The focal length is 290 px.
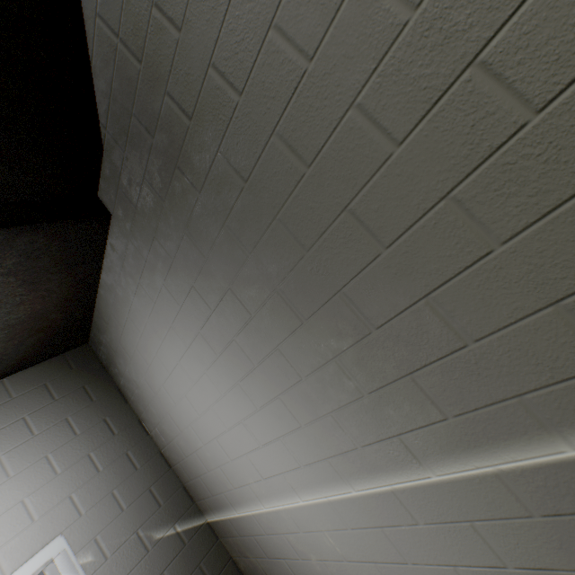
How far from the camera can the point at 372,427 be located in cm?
104

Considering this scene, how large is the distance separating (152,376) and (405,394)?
5.85 ft

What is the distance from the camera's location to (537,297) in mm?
648

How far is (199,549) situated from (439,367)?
8.29 ft

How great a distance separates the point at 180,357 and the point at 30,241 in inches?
37.4

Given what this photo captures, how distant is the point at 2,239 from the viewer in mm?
1317

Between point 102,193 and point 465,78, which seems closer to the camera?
point 465,78

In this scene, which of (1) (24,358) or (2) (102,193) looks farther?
(1) (24,358)

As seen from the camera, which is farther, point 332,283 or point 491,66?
point 332,283

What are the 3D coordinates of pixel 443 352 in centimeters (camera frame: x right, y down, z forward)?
(44, 18, 81)

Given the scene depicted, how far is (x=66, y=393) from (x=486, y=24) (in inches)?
124

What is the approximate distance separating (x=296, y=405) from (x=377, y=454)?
0.36 meters

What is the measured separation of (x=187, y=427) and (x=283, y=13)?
2.20 meters

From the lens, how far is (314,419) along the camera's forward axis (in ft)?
3.97

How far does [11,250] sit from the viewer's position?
1.39m

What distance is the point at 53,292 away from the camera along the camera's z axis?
1.82m

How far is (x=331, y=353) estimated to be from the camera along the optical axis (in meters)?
1.04

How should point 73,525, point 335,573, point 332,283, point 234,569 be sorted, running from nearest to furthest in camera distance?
point 332,283 → point 335,573 → point 73,525 → point 234,569

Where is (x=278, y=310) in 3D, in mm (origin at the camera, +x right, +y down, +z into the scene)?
(-33, 90, 1124)

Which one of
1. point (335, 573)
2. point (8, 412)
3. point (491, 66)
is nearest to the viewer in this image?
point (491, 66)

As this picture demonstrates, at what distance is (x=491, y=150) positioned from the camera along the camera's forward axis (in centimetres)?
61

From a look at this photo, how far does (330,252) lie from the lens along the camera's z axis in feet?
3.00

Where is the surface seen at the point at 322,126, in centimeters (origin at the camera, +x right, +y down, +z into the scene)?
(10, -45, 80)
